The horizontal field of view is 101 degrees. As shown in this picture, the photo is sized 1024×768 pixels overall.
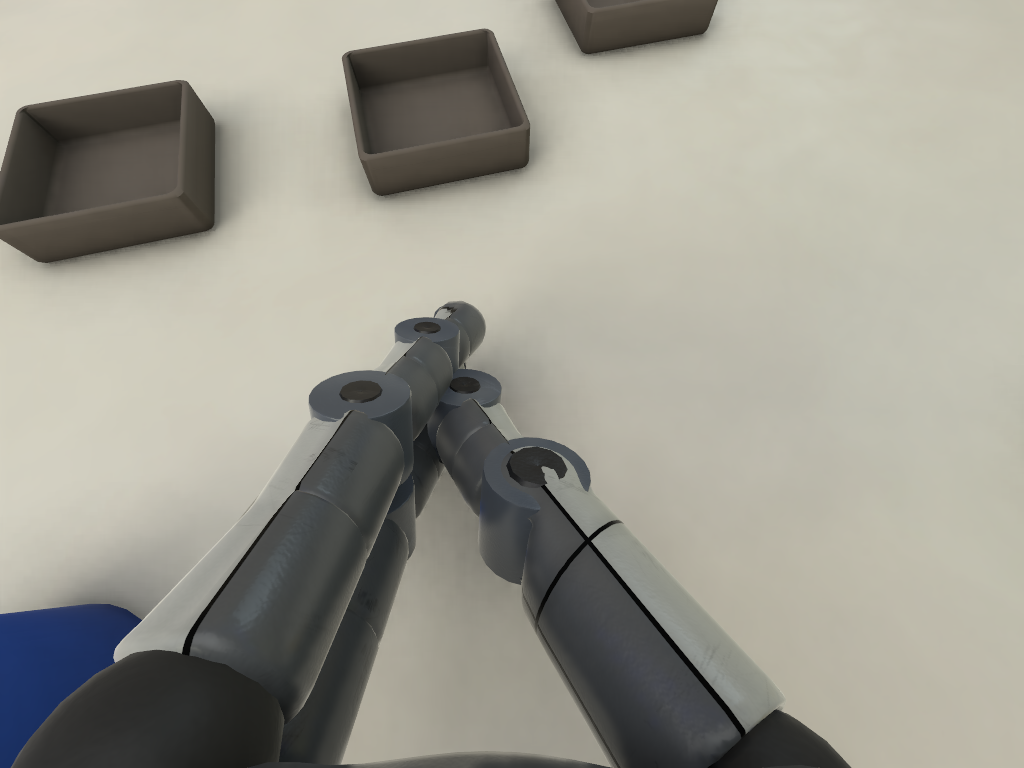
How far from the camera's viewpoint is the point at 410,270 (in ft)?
0.565

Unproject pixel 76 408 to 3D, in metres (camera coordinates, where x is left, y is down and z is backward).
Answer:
(0.156, 0.009, -0.151)

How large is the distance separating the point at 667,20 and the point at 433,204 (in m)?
0.161

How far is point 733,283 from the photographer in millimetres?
168

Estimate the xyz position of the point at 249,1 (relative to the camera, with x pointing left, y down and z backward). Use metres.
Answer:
(0.153, -0.222, -0.245)

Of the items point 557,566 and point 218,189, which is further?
point 218,189

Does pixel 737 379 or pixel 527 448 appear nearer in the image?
pixel 527 448

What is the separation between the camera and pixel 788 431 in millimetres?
145

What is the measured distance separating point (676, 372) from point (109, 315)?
22.0 centimetres

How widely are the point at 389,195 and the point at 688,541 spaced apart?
0.182 m

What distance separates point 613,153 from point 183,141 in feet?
0.604

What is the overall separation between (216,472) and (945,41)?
403mm

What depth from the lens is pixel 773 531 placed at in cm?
13.3

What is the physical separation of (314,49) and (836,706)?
35.1 cm

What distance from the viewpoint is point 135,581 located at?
12.9cm

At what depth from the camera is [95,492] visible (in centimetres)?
14.0

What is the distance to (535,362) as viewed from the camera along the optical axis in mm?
156

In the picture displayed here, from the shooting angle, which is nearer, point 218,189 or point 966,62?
point 218,189

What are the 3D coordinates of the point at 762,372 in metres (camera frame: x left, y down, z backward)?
(-0.092, -0.004, -0.154)

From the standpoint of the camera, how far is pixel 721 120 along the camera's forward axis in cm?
20.4

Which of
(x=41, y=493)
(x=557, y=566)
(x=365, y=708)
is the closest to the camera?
(x=557, y=566)

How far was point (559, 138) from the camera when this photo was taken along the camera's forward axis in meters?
0.200

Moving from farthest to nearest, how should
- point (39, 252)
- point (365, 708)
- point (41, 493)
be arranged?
point (39, 252) > point (41, 493) > point (365, 708)
